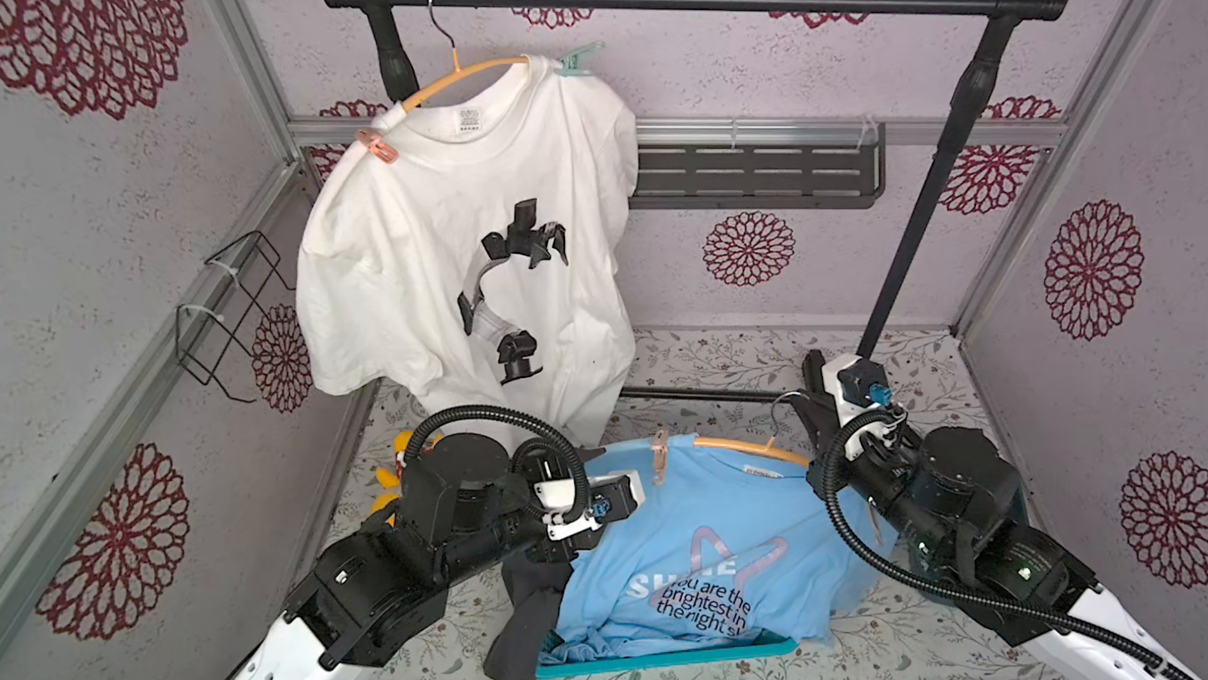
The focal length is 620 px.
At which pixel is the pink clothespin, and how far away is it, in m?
(385, 151), 0.581 m
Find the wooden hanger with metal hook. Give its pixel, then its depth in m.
(459, 71), 0.612 m
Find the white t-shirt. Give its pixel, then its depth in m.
(388, 252), 0.656 m
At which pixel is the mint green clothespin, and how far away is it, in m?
(571, 67), 0.684 m
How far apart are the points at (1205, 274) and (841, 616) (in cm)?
62.5
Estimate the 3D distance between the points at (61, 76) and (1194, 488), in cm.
132.4
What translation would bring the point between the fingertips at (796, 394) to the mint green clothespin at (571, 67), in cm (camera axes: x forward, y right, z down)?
3.3, -24.1, -36.0
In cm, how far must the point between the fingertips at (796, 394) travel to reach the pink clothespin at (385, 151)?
46.8
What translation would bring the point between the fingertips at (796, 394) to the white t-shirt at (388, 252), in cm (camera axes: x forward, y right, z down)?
0.5, -43.1, -15.0
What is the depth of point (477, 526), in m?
0.466
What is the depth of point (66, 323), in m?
0.603
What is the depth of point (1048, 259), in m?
1.038
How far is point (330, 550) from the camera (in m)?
0.444
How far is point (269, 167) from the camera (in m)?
0.939
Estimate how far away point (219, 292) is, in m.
0.770
